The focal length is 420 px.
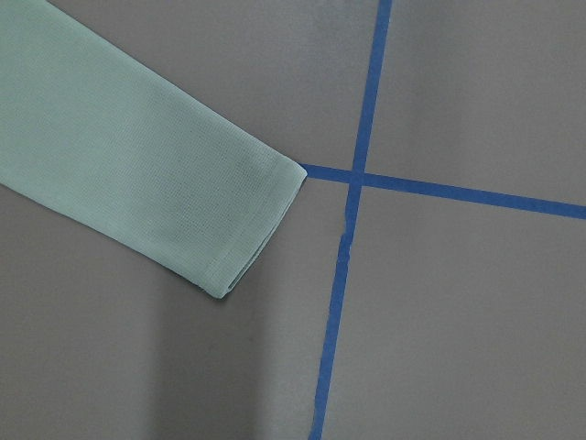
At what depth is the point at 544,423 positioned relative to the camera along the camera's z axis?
33.2 centimetres

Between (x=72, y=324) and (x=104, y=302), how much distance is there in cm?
3.3

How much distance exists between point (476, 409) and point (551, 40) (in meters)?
0.295

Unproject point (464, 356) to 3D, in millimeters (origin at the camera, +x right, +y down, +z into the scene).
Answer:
(134, 108, 334)

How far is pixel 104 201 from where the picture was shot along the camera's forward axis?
1.119ft

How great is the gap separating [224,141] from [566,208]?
10.75 inches

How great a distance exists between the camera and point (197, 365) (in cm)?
34.0

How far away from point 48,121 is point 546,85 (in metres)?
0.398

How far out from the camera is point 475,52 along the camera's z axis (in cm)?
33.1

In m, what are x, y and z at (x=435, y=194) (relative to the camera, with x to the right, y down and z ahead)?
(0.111, -0.019, 0.333)

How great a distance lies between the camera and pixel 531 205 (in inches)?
13.02

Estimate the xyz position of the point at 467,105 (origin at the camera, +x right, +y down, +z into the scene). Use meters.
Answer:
(0.136, -0.088, 0.332)

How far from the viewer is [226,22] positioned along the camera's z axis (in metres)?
0.338

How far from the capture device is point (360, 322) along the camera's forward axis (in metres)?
0.336

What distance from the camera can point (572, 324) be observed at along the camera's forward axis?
33.1 cm

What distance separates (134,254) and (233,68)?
16.9 centimetres

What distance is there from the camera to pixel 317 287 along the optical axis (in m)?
0.337

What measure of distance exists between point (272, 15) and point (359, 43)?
7.3 centimetres
